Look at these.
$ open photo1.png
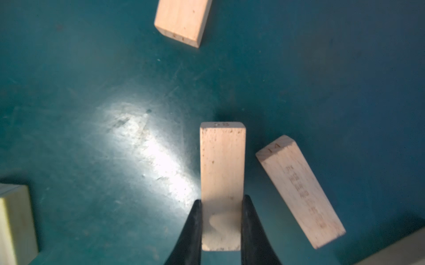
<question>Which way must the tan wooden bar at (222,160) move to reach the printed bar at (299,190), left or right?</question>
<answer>Right</answer>
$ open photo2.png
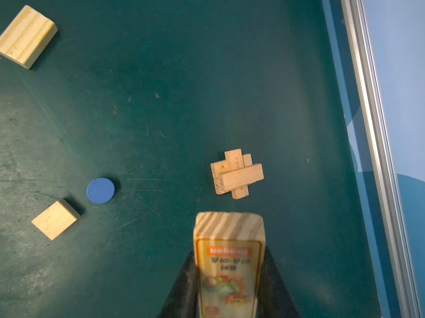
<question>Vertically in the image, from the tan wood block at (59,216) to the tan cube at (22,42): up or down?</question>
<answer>Up</answer>
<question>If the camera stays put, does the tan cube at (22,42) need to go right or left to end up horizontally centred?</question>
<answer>Right</answer>
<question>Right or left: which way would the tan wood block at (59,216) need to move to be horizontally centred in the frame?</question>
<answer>Right</answer>
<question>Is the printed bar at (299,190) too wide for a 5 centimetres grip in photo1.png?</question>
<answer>No</answer>
